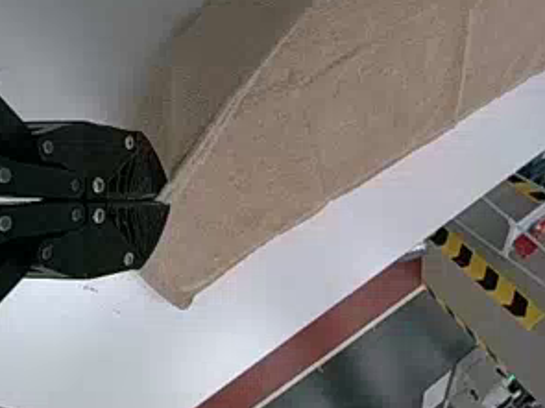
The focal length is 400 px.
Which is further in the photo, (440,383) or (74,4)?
(440,383)

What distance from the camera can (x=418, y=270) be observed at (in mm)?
2865

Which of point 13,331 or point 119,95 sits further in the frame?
point 13,331

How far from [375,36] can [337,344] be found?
9.446 ft

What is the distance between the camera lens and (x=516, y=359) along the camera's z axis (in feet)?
7.452

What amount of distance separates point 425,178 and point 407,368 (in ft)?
15.012

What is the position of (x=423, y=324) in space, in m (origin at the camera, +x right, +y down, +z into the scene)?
(1.452, 1.150, 3.748)

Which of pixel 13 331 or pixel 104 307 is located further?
pixel 104 307

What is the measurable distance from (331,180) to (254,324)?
23.4 centimetres

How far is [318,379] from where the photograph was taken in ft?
10.487

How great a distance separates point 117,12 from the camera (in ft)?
0.803

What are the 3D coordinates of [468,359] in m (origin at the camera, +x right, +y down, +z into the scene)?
(3.055, 2.423, 6.043)

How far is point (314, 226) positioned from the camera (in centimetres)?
46.9

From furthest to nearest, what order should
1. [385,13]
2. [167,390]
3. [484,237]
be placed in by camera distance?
[484,237] → [167,390] → [385,13]

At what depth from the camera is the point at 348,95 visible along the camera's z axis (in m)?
0.362

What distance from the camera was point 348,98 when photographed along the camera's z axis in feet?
1.198

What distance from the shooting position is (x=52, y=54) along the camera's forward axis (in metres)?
0.244

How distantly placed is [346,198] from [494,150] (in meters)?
0.282

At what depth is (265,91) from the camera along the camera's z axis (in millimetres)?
318

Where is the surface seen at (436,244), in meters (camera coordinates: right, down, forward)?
(0.996, 0.246, 2.360)

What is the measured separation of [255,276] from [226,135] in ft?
0.665

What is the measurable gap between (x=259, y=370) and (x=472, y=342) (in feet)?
13.758

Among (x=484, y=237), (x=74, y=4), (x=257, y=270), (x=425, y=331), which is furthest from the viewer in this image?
(x=425, y=331)
